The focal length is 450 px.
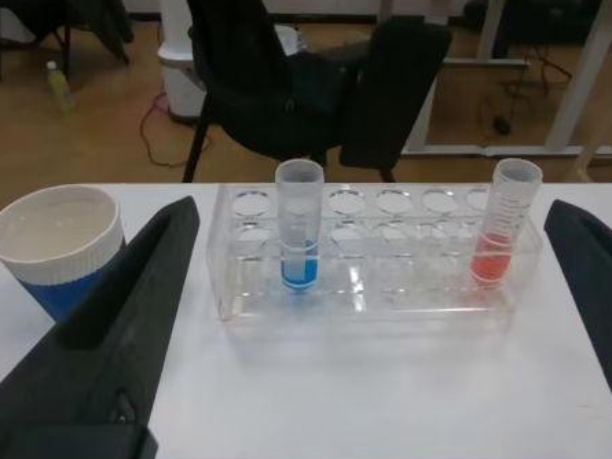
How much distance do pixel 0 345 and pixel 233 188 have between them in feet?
0.653

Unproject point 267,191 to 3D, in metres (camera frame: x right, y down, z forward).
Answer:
(-0.030, -0.030, 0.357)

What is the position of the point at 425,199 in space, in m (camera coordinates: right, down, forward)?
(0.096, -0.023, 0.347)

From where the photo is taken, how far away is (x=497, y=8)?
90.21 inches

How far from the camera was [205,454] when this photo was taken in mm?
272

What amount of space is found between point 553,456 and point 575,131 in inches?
82.99

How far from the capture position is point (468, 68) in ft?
8.065

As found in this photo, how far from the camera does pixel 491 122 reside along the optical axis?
2.006 meters

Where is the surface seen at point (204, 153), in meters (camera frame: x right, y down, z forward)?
(-0.403, -0.306, 1.816)

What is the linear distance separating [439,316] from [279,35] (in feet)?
6.264

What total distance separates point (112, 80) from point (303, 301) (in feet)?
7.618

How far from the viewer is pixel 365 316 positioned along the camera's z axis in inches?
13.52

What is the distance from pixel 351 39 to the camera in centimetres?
282.6

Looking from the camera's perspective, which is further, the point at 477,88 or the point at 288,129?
the point at 477,88

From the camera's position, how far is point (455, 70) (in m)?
2.424

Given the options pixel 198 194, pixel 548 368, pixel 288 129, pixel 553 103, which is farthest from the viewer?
pixel 553 103

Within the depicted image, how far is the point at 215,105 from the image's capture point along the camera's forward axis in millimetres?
1156

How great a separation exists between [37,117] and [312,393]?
2176 millimetres

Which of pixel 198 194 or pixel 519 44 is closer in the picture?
pixel 198 194

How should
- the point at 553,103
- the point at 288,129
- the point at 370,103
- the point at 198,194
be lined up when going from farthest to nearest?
the point at 553,103, the point at 288,129, the point at 370,103, the point at 198,194

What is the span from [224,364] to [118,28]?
249.6 centimetres

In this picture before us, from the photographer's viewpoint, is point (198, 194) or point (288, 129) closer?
point (198, 194)

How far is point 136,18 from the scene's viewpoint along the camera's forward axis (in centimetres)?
299.8
